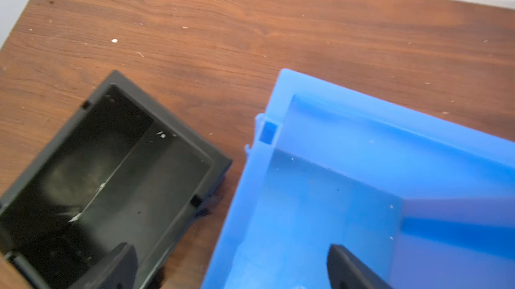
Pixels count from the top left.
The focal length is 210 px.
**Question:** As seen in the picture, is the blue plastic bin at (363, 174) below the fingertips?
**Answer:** No

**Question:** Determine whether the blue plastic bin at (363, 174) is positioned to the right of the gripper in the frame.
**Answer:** Yes

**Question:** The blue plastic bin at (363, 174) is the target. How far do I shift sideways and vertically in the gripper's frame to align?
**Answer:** Right 12.0 centimetres; down 2.8 centimetres

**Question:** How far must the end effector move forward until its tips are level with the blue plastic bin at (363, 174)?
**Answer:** 8.7 centimetres

